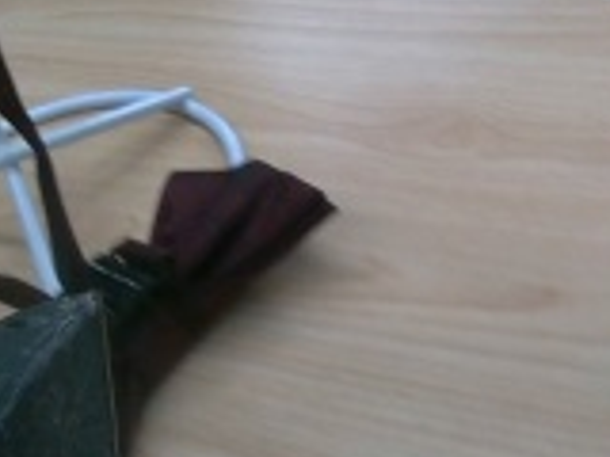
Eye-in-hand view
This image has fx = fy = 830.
Query: Along the viewing direction, how far away is the spot at pixel [36, 116]?
Result: About 32.5 centimeters
Query: Along the viewing direction, how far away is the spot at pixel [383, 108]?
Result: About 28.5 centimeters
Query: From this vantage point, how far off is the spot at pixel [348, 78]?
Result: About 30.3 centimeters
Query: From the camera, how far is the spot at pixel [386, 32]?
Result: About 31.8 centimeters
Query: For this image, determine the depth of the spot at pixel [181, 432].
Result: About 21.1 centimeters
Query: Estimate how far from the lens the spot at pixel [367, 142] is.
Result: About 27.3 centimeters
